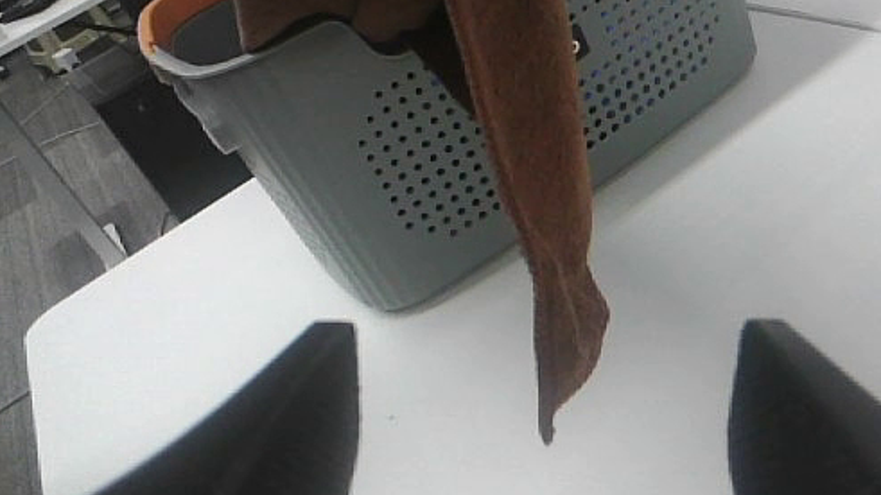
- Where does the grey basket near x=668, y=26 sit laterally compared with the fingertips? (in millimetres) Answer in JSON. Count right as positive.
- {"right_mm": 81}
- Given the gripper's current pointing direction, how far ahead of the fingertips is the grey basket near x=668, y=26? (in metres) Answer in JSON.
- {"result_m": 0.411}
